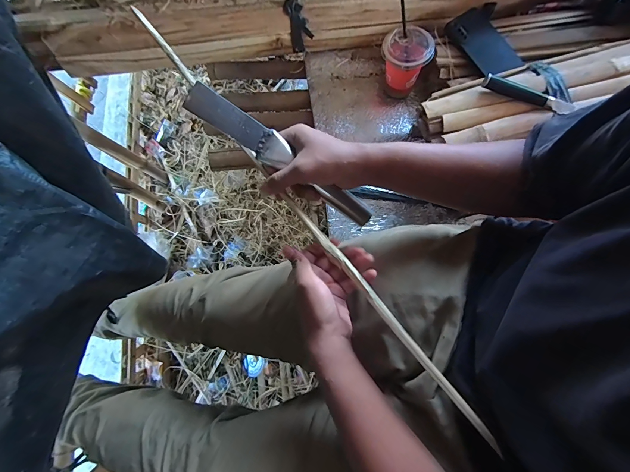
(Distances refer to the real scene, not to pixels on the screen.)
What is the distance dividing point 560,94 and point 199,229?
40.69 inches

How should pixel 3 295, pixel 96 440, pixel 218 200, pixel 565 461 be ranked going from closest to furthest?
pixel 565 461 → pixel 3 295 → pixel 96 440 → pixel 218 200

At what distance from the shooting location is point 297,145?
0.375 metres

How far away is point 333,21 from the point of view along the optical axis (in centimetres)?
60.3

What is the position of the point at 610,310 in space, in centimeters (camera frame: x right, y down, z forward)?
(19.6, 5.0, 19.7)

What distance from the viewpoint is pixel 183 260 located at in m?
1.093

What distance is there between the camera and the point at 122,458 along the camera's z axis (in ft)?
1.544

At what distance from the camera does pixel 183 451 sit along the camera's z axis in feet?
1.412

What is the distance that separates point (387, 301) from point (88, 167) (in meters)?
0.483

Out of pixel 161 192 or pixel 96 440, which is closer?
pixel 96 440

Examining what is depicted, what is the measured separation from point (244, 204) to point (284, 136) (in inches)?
29.52

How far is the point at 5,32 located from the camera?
1.036ft

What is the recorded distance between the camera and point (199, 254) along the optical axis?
1074mm

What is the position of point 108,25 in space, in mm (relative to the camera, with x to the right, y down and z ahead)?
(-380, -388, 549)

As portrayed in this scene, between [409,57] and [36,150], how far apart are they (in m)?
0.594

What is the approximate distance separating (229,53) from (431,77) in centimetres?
42.3

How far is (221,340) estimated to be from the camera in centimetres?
49.8

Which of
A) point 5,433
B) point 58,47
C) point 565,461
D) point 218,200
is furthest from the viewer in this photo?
point 218,200

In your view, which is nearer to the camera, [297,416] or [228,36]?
[297,416]

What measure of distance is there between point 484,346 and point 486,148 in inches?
9.17

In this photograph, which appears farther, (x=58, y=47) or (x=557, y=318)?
(x=58, y=47)

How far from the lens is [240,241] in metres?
1.102

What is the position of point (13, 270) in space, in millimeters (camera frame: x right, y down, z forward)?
(-384, 45, 381)
